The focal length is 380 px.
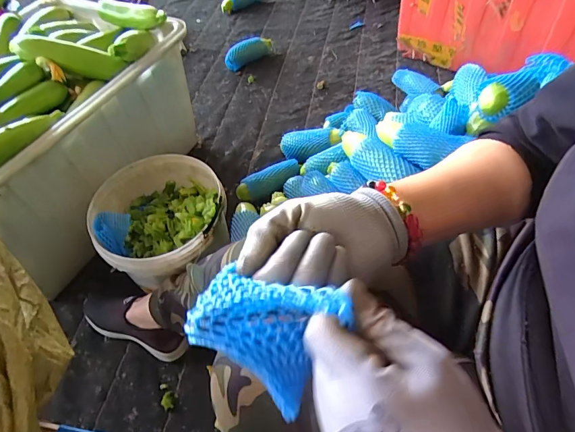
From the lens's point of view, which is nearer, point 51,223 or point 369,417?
point 369,417

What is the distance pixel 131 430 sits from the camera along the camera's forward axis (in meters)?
0.719

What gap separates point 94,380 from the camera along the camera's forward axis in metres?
0.776

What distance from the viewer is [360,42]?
1456mm

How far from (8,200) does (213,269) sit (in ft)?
1.442

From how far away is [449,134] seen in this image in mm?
723

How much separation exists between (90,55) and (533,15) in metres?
1.084

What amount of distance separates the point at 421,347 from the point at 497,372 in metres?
0.180

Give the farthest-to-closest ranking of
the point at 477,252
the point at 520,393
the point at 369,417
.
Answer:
the point at 477,252
the point at 520,393
the point at 369,417

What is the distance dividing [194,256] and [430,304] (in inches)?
15.88

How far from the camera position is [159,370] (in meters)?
0.769

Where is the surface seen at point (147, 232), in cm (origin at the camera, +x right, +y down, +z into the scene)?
(-28.2, 3.3, 76.0)

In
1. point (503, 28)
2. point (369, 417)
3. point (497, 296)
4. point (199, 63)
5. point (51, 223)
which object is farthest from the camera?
point (199, 63)

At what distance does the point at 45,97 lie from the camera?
0.801m

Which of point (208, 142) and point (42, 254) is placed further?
point (208, 142)

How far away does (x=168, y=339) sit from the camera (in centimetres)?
72.4

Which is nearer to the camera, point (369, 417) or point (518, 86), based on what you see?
point (369, 417)

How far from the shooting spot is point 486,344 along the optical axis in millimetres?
373

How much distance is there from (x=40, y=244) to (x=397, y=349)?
0.825 m

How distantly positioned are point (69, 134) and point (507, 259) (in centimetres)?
75.1

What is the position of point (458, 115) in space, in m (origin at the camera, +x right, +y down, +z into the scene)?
(0.322, -0.189, 0.741)

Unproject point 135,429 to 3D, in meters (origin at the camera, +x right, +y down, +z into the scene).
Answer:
(-0.290, 0.407, 0.722)

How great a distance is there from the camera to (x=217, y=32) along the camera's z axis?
1596 millimetres
